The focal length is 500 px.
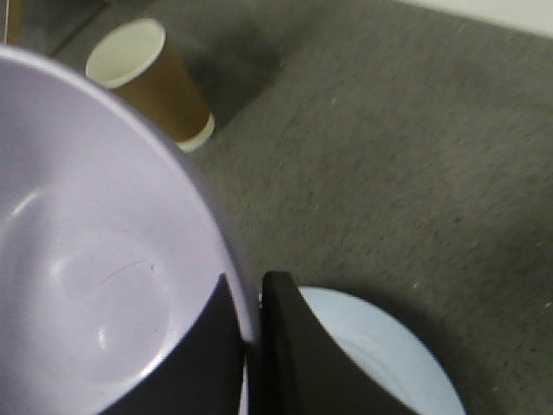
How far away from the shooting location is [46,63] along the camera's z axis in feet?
0.339

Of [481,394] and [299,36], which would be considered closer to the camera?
[481,394]

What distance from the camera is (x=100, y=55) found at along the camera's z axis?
0.447m

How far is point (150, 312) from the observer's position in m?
0.151

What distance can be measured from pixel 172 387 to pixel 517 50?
450 millimetres

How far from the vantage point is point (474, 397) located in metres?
0.325

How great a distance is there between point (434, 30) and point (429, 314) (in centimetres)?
27.2

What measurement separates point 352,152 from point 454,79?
0.354 feet

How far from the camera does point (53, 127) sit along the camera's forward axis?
0.132 m

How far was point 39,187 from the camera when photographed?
0.149 metres

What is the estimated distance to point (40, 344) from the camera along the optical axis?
0.511 ft

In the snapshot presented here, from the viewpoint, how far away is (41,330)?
0.156 m

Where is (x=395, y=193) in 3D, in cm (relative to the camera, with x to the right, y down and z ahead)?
(9.7, -1.2, 41.3)

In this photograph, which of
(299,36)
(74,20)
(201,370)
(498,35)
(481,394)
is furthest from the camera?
(74,20)

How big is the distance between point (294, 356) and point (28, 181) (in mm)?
106

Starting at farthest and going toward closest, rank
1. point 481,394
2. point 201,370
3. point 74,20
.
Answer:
point 74,20, point 481,394, point 201,370

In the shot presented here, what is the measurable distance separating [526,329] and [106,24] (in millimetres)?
637

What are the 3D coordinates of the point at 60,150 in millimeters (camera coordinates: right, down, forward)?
(-60, -16, 138)

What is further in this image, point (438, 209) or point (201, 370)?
point (438, 209)

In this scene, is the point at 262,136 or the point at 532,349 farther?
the point at 262,136

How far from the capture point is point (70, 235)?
6.03 inches

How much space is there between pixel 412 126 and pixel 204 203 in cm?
37.2

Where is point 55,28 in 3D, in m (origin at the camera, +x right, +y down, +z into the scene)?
(-0.335, -0.271, 0.745)
